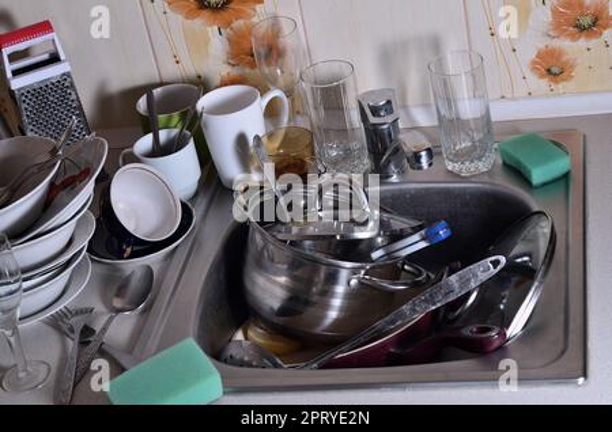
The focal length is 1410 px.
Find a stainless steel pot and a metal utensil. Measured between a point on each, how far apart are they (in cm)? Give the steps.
Stainless steel pot: at (321, 290), depth ≈ 151.8 cm
Metal utensil: at (385, 324), depth ≈ 147.8 cm
Difference across the image ≈ 7.5 cm
Depth difference = 151.8 - 147.8 = 4.0 cm
Distance = √(difference across the image² + depth difference²) = √(7.5² + 4.0²) = 8.5 cm
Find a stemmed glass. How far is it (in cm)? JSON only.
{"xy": [280, 56], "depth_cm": 164.7}
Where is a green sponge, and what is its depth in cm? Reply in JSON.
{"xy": [170, 379], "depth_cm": 137.8}
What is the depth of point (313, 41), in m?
1.681
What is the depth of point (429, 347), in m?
1.465
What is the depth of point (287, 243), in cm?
157.5
